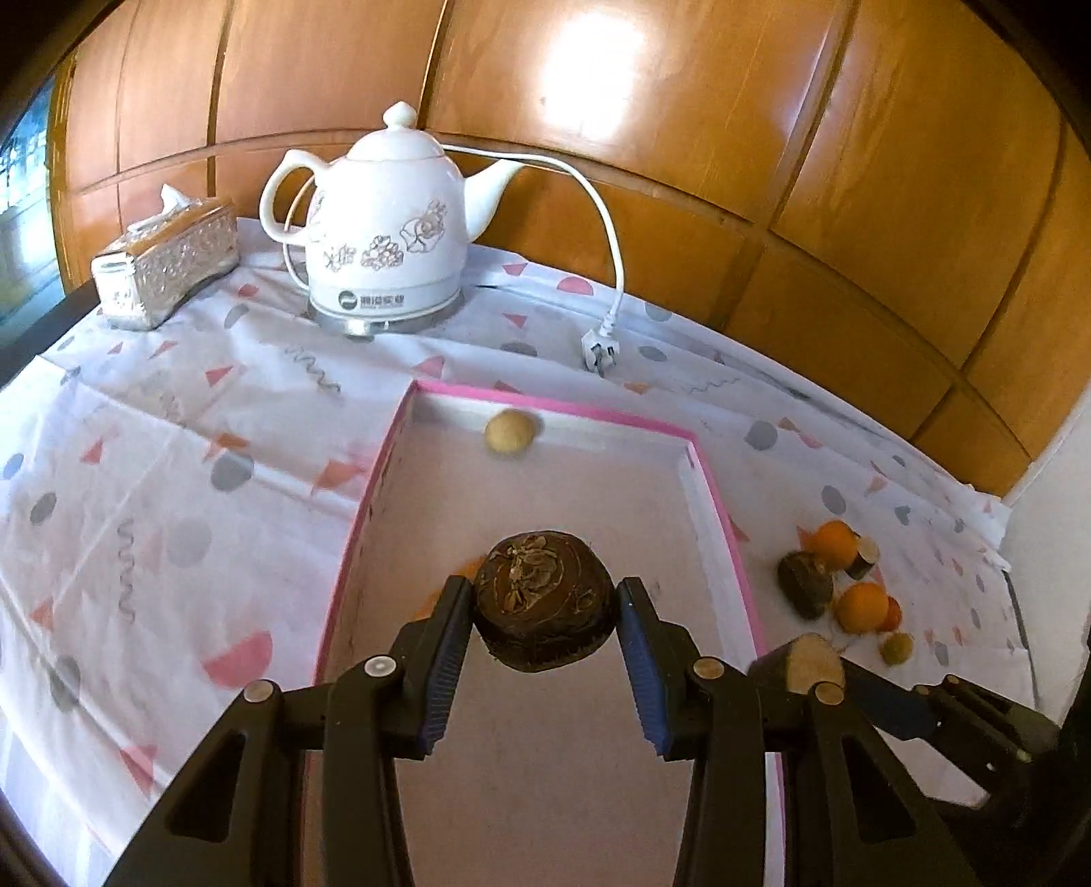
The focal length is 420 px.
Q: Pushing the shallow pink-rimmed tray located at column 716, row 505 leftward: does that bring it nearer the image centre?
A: Yes.
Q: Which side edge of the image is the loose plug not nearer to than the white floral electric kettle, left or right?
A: Left.
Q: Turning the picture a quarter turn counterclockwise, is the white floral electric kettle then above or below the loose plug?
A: Below.
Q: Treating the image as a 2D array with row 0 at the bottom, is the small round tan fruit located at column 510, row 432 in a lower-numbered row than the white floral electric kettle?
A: Yes.
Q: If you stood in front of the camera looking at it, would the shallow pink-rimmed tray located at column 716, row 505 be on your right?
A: No.
